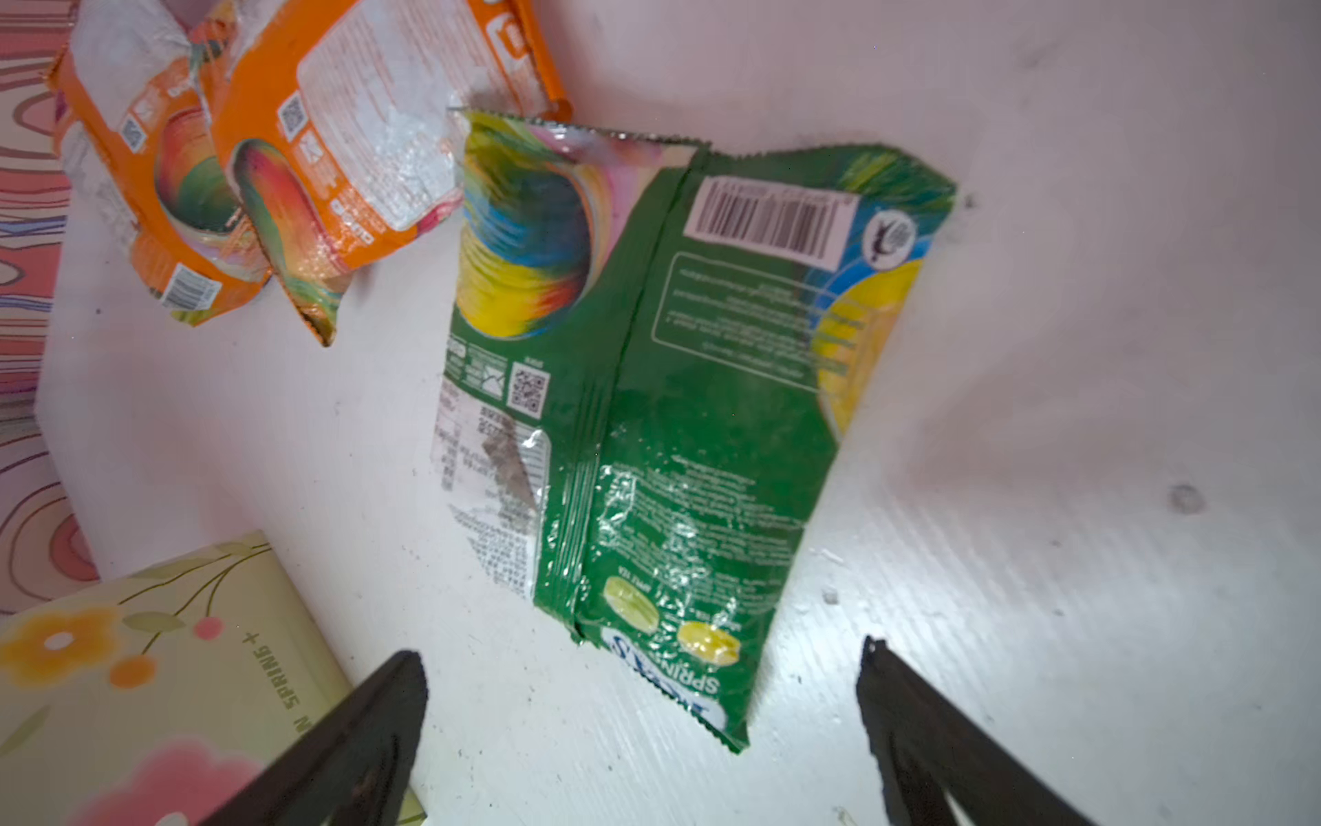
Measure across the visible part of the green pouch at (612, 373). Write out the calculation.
True size ≈ 11.0 cm
Edge pixels: (455, 313), (833, 457)
Size in the image = √((833 − 455)² + (457 − 313)²) = 404 px
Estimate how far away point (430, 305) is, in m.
0.196
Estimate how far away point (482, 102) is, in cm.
14.3
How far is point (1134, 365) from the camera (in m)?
0.094
